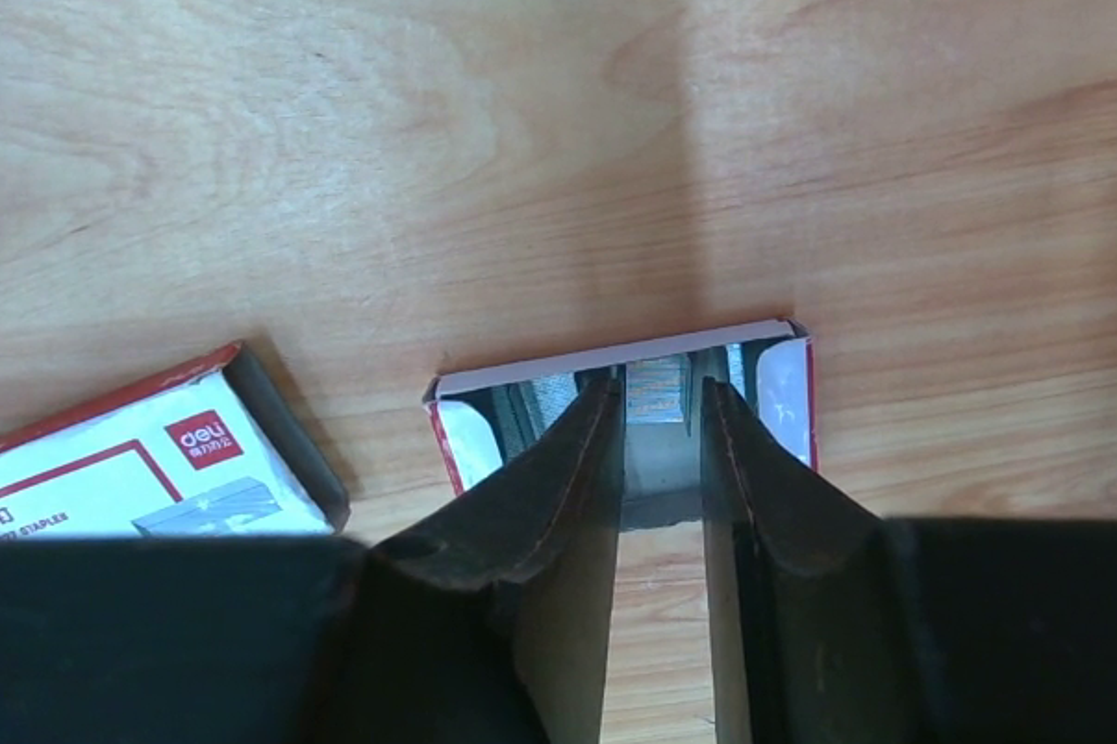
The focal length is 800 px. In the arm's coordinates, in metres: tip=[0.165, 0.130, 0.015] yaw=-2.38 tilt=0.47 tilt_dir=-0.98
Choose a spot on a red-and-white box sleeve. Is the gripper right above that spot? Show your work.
Red-and-white box sleeve: pixel (89, 459)
Spot straight below the gripper: (630, 393)
Error right in the picture ~ -0.096 m
Error up in the picture ~ -0.004 m
Picture right, in the arm's axes = (cos(yaw), sin(yaw)) = (cos(-2.38), sin(-2.38)) = (-0.724, -0.690)
Picture up, in the arm's axes = (-sin(yaw), cos(yaw)) = (0.690, -0.724)
Move = error right * picture right + error up * picture up = -0.096 * (-0.724, -0.690) + (-0.004) * (0.690, -0.724) = (0.067, 0.069) m
Target = tip + move = (0.165, 0.130) + (0.067, 0.069) = (0.232, 0.199) m
Length of the move = sqrt(0.067**2 + 0.069**2) = 0.096 m
Lined up (within 0.02 m)? 0.096 >= 0.02, so no
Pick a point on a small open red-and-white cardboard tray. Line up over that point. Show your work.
Small open red-and-white cardboard tray: pixel (788, 396)
Spot straight below the gripper: (630, 393)
Error right in the picture ~ 0.030 m
Error up in the picture ~ 0.001 m
Picture right, in the arm's axes = (cos(yaw), sin(yaw)) = (cos(-2.38), sin(-2.38)) = (-0.724, -0.690)
Picture up, in the arm's axes = (-sin(yaw), cos(yaw)) = (0.690, -0.724)
Move = error right * picture right + error up * picture up = 0.030 * (-0.724, -0.690) + 0.001 * (0.690, -0.724) = (-0.021, -0.021) m
Target = tip + move = (0.165, 0.130) + (-0.021, -0.021) = (0.144, 0.109) m
Length of the move = sqrt((-0.021)**2 + (-0.021)**2) = 0.030 m
Lined up before moving (within 0.02 m)? 0.030 >= 0.02, so no
